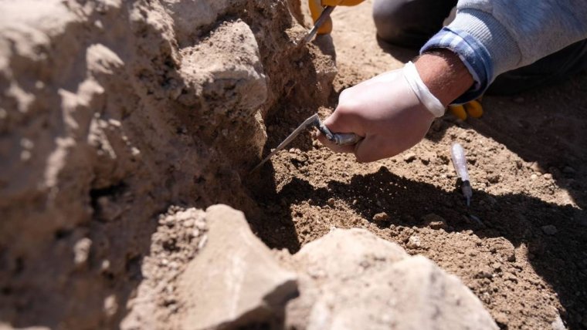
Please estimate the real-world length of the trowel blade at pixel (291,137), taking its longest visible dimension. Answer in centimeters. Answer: 8.9 cm.
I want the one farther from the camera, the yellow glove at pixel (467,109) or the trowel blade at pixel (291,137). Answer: The yellow glove.
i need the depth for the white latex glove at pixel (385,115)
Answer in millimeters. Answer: 768 mm.
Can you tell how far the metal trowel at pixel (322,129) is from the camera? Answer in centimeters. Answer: 78.5 cm.
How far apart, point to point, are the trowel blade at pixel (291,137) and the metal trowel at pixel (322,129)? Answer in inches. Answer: 1.3 in.
